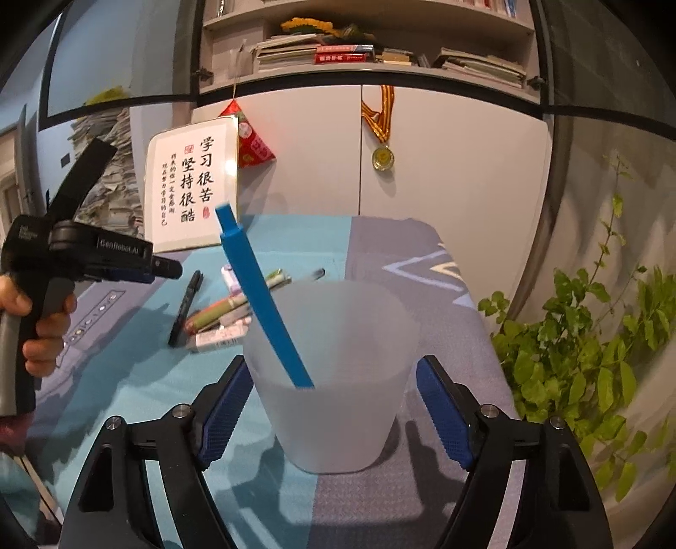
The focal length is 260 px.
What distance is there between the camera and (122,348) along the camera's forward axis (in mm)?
202

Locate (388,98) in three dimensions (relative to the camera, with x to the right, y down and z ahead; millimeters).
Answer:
(124, -453, 492)

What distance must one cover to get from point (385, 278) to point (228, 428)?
10.44 inches

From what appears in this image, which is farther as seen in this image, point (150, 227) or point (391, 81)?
point (391, 81)

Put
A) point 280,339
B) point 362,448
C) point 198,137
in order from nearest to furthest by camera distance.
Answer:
point 280,339 < point 362,448 < point 198,137

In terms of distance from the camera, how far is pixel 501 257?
25.86 inches

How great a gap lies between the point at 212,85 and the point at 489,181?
2.921 feet

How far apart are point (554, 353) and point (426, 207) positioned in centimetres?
47.2

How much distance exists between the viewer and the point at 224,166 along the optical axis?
1.249ft

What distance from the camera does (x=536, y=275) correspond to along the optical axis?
2.199ft

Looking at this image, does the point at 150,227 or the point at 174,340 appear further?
the point at 150,227

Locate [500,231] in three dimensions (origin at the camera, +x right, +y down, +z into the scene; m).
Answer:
(0.463, -0.161, 0.616)

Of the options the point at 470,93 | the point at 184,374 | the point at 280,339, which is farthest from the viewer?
the point at 470,93

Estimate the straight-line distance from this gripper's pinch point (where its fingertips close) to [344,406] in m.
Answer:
0.044

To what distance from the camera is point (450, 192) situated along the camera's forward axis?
1.956ft

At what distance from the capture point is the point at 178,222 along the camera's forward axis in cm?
38.2

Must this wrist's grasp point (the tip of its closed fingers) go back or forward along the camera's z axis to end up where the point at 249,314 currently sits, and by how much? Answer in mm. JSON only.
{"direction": "forward", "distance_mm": 119}

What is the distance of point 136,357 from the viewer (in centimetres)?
19.5

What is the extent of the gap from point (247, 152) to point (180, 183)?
251 millimetres

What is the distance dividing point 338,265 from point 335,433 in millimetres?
260

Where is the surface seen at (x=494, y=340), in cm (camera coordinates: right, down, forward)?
(33.5, 11.0, 47.2)

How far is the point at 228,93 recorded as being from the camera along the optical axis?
551 millimetres

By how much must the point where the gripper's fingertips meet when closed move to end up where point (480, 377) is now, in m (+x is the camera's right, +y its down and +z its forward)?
(0.120, 0.038, 0.056)

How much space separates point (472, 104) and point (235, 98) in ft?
2.052

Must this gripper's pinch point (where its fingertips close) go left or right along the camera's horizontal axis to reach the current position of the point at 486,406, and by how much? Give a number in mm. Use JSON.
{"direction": "right", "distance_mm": 49}

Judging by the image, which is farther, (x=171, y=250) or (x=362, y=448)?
(x=171, y=250)

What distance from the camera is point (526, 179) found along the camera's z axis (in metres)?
0.518
